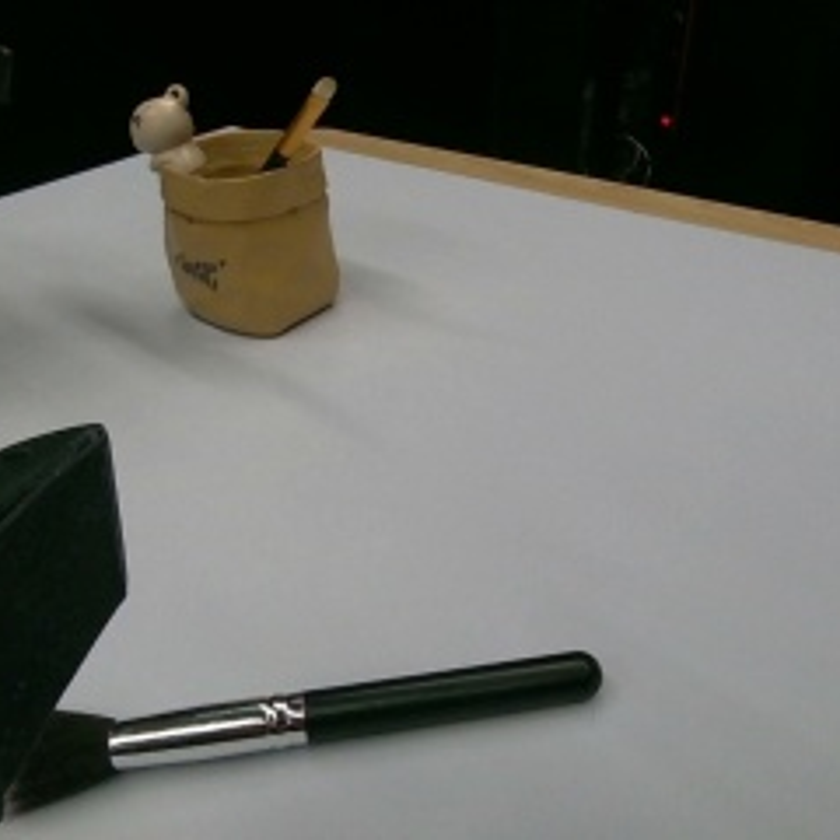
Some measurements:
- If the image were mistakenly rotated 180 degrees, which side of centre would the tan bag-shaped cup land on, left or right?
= right
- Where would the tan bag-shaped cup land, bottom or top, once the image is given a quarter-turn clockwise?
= top
